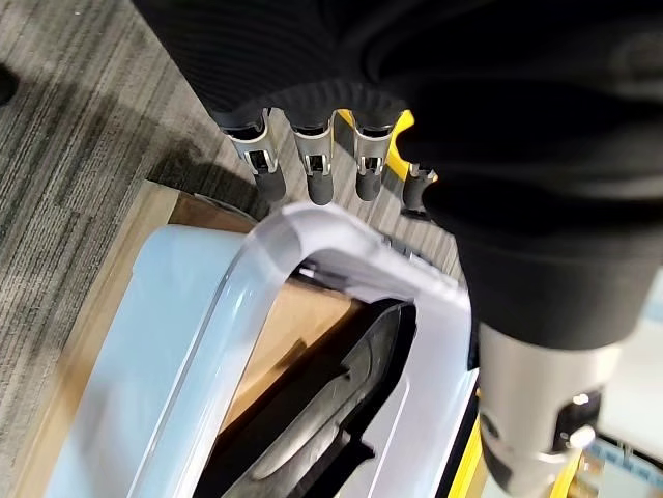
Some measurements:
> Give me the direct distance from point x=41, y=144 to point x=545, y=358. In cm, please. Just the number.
64.9
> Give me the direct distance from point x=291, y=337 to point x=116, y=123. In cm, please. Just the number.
48.7
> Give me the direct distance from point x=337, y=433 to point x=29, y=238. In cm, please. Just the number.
52.4
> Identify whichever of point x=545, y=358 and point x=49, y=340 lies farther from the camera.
point x=49, y=340
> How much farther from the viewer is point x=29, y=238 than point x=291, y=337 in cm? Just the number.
19.3
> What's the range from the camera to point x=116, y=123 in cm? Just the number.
51.8
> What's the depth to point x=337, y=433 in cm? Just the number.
36.5
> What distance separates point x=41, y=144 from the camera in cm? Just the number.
46.6
